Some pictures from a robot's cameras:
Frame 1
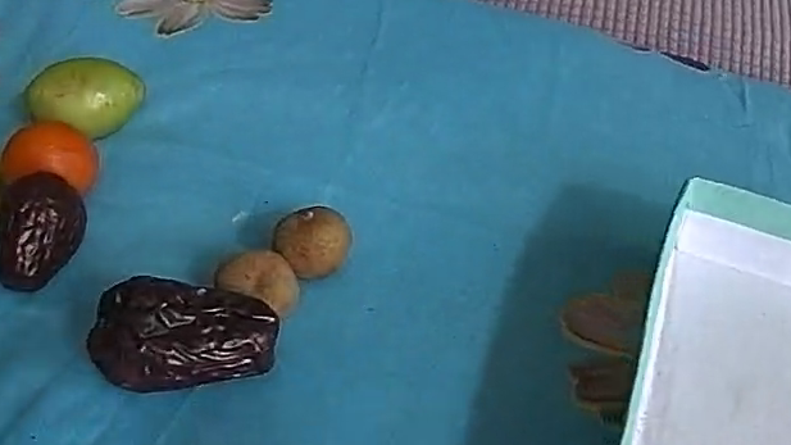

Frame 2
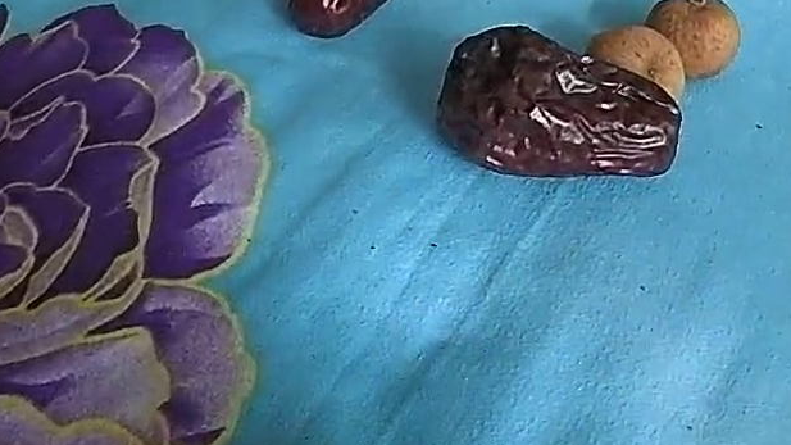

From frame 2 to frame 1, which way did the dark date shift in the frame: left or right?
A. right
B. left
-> B
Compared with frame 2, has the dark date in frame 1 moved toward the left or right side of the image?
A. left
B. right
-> A
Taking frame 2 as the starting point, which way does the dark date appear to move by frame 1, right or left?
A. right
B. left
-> B
